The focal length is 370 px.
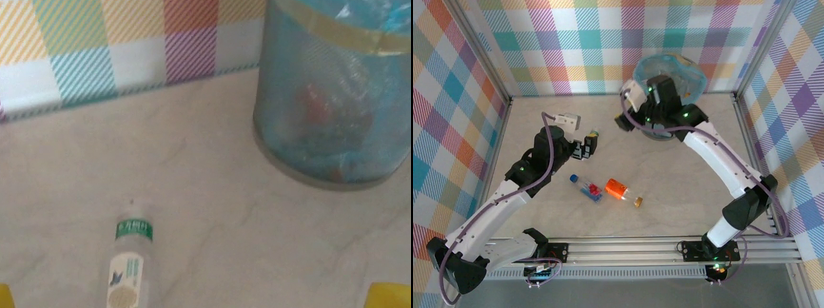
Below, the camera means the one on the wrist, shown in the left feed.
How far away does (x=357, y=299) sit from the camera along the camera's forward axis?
39.4 centimetres

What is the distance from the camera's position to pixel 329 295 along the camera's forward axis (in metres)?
0.394

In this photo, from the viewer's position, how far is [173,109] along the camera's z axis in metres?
0.580

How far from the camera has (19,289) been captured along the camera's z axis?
0.378 metres

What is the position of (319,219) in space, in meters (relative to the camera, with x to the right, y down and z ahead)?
(0.137, 0.080, 0.457)

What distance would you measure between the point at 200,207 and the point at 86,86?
0.280 m

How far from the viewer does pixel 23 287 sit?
37.9 centimetres

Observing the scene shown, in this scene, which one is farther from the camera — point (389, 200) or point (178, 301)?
point (389, 200)

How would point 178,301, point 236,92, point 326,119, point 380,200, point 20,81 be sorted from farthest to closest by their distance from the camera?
1. point 236,92
2. point 20,81
3. point 380,200
4. point 326,119
5. point 178,301

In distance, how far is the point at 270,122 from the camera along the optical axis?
0.484 m

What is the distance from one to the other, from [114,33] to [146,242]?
32.2cm

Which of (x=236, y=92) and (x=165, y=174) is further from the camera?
(x=236, y=92)

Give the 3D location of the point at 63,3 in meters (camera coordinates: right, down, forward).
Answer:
(-0.188, -0.199, 0.484)

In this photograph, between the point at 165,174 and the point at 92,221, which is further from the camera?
the point at 165,174

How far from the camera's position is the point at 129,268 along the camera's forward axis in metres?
0.340

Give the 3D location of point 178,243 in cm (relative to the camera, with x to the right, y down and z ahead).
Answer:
(-3.1, 10.3, 42.5)

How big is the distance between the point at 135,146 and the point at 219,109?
0.476 ft

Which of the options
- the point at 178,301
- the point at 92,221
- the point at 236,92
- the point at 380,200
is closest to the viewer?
the point at 178,301

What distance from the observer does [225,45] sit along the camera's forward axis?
2.076 feet

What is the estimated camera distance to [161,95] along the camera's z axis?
0.600m

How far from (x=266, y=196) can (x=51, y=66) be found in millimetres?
359

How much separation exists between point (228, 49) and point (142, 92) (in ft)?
0.545

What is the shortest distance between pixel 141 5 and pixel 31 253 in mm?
360
